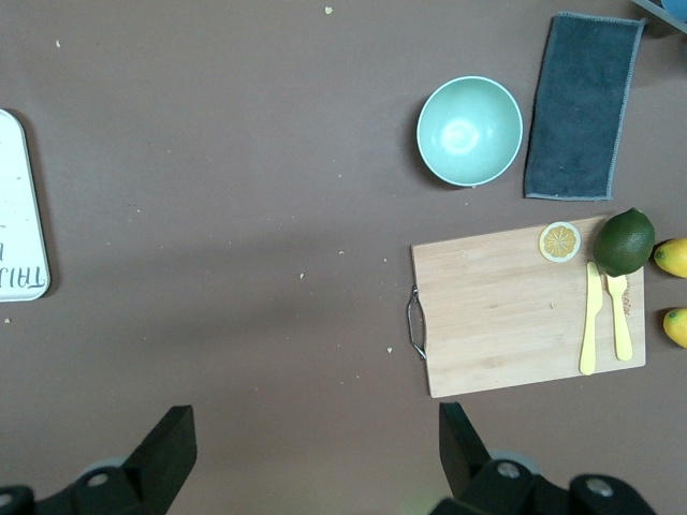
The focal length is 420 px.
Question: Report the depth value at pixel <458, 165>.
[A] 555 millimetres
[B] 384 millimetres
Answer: A

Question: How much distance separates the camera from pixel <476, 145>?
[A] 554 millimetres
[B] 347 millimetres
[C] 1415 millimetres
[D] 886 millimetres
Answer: A

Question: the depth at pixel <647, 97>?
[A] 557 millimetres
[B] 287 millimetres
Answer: A

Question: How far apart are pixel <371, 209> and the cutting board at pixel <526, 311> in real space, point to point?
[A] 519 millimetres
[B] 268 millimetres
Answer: B

